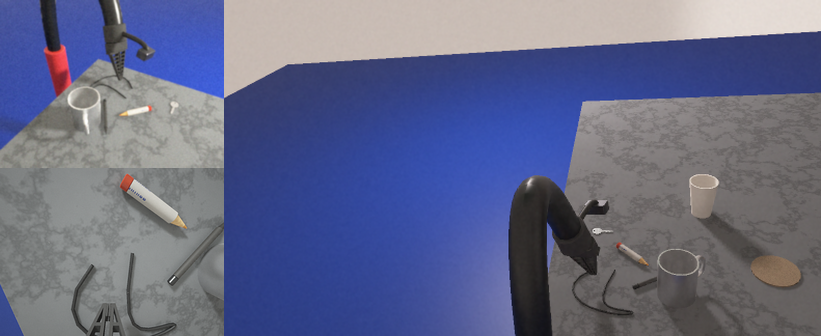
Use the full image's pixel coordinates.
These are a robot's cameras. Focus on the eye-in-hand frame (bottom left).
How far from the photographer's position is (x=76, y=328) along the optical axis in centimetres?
15.8

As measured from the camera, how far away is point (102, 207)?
0.144 metres

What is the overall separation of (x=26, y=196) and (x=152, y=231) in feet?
0.497

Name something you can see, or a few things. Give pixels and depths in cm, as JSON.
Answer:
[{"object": "marker", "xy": [151, 201], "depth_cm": 13.3}, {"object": "pen", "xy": [197, 253], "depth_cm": 15.4}]

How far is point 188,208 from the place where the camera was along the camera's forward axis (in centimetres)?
15.4

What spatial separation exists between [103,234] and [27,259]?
0.092m

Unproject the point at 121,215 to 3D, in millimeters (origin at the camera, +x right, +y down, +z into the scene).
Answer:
(13, -46, 147)

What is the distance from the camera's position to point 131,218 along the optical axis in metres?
0.148

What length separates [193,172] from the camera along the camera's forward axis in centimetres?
14.9

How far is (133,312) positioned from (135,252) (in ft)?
0.286

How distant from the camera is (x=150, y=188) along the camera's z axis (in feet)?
0.480

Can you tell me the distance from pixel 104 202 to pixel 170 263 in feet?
0.401

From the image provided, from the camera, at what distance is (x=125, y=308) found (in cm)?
16.2

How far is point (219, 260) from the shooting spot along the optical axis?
0.139m

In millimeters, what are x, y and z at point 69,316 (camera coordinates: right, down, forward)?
(-55, 84, 155)
